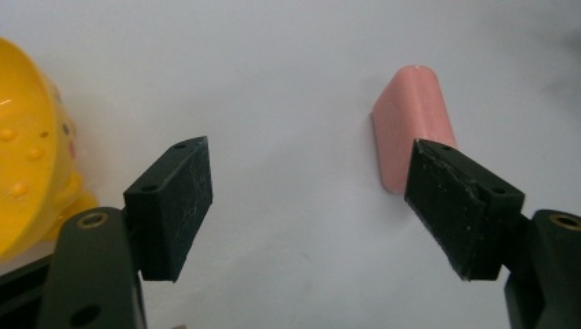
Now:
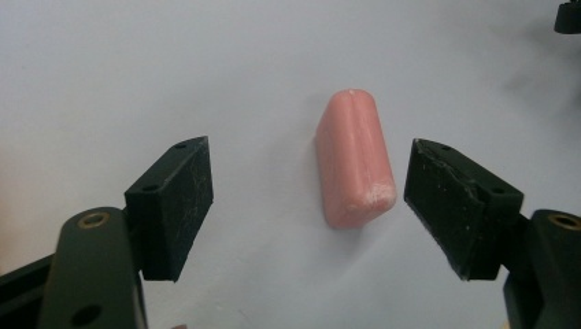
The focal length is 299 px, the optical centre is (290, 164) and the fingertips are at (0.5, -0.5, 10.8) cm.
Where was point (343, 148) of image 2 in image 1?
[410, 113]
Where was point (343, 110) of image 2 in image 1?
[409, 82]
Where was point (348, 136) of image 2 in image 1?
[415, 104]
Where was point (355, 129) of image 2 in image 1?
[421, 98]
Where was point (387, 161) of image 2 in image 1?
[450, 127]
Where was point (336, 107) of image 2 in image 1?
[402, 79]
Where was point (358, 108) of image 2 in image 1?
[423, 81]
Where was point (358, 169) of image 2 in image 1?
[426, 130]
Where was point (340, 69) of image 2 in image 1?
[392, 57]
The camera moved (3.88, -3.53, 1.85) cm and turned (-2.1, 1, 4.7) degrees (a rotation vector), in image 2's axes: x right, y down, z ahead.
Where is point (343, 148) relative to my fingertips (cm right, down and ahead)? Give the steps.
Match in image 1: (410, 113)
Lens distortion: small
Without the rotation = (410, 113) rotated by (2.1, -1, -4.7) degrees = (400, 93)
Parallax in x = 400 - 343 = 57 px
Pixels from centre = 400 - 290 = 110 px
Depth = (focal length * move right - pixels from centre * move ahead) / parallax = (299 * 3.88 - 110 * 1.85) / 57 = (1160.12 - 203.5) / 57 = 956.62 / 57 = 16.8 cm
Right of the camera = (x - centre x) * depth / focal length = (343 - 290) * 16.8 / 299 = 3.0 cm
Down from the camera = (y - centre y) * depth / focal length = (148 - 164) * 16.8 / 299 = -0.9 cm
Offset = (right, down, depth) - fingertips = (3.0, -0.9, 16.8) - (0.5, -0.5, 10.8) = (2.5, -0.4, 6.0) cm
If I closed now, would that point be between the fingertips? no
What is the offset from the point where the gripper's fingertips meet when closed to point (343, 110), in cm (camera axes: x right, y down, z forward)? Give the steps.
Match in image 1: (409, 82)
Lens distortion: small
Without the rotation = (409, 82) rotated by (2.1, -1, -4.7) degrees = (397, 61)
Parallax in x = 397 - 343 = 54 px
Pixels from centre = 397 - 290 = 107 px
Depth = (focal length * move right - pixels from centre * move ahead) / parallax = (299 * 3.88 - 107 * 1.85) / 54 = (1160.12 - 197.95) / 54 = 962.17 / 54 = 17.8 cm
Right of the camera = (x - centre x) * depth / focal length = (343 - 290) * 17.8 / 299 = 3.2 cm
Down from the camera = (y - centre y) * depth / focal length = (110 - 164) * 17.8 / 299 = -3.2 cm
Offset = (right, down, depth) - fingertips = (3.2, -3.2, 17.8) - (0.5, -0.5, 10.8) = (2.7, -2.7, 7.0) cm
If I closed now, would that point be between the fingertips? no
